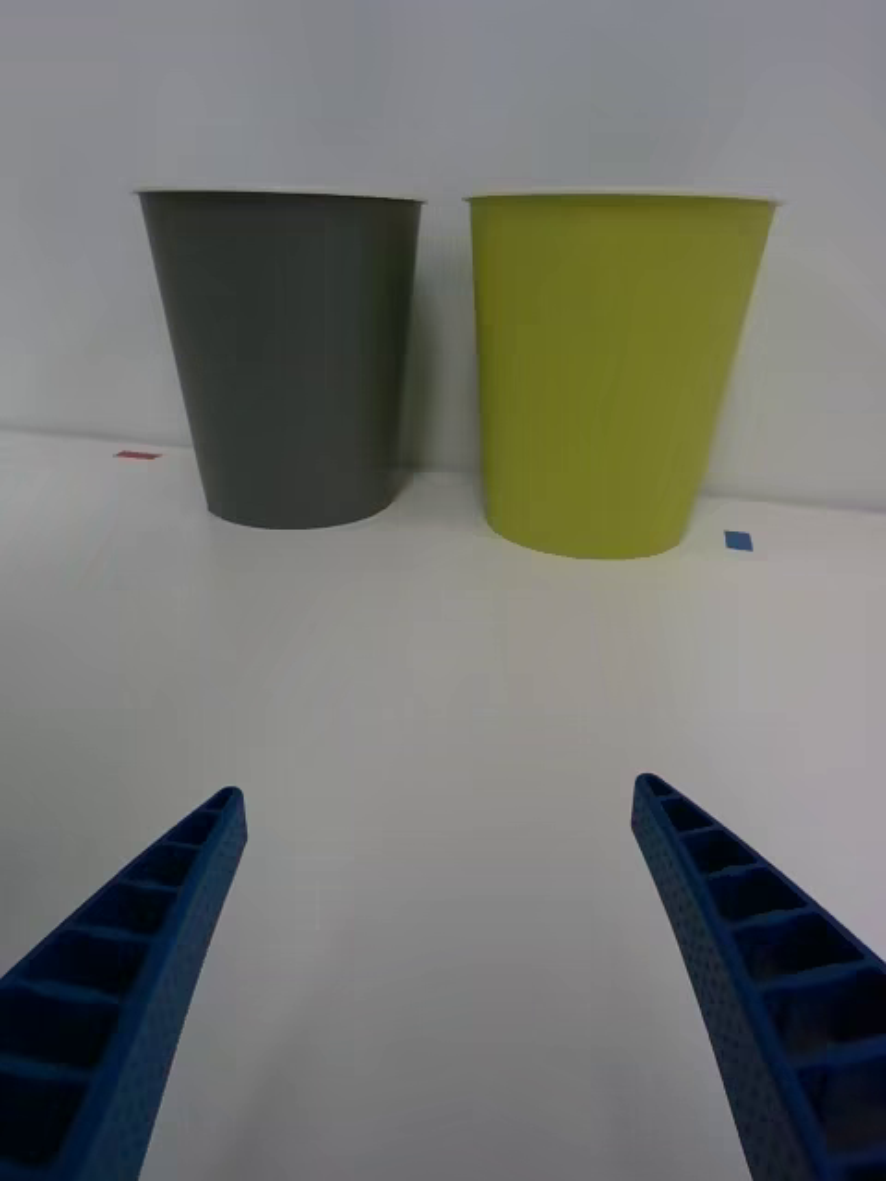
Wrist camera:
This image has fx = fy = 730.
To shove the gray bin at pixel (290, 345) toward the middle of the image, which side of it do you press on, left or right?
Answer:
Left.
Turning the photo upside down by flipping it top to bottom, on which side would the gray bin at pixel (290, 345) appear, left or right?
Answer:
Left.
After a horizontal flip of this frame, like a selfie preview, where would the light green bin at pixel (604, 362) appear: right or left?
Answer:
Left.
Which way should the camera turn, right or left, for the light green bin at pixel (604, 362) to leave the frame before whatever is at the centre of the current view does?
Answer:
Left.
